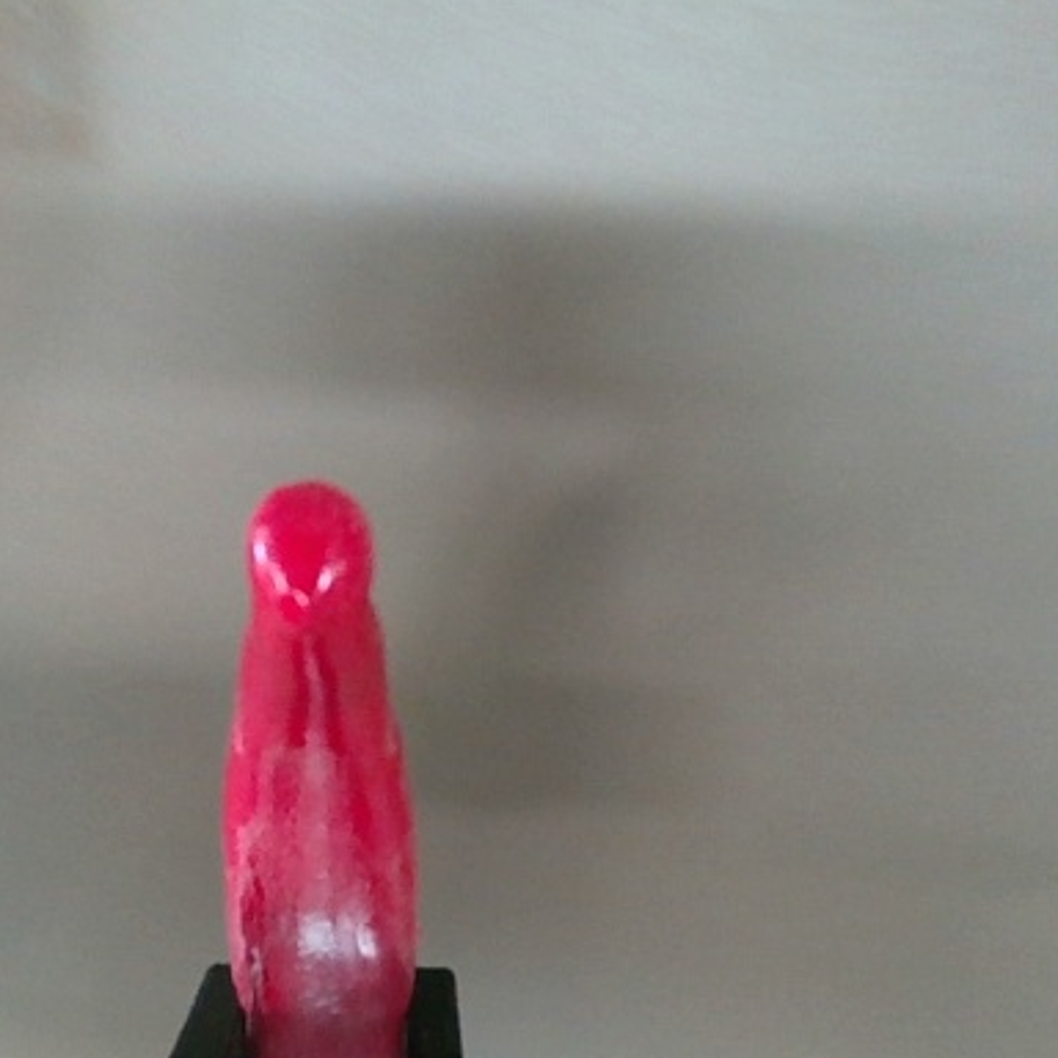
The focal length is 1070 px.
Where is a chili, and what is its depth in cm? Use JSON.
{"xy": [318, 861], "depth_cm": 13.6}
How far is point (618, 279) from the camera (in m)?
0.200
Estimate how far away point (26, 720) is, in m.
0.256
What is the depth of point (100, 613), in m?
0.242
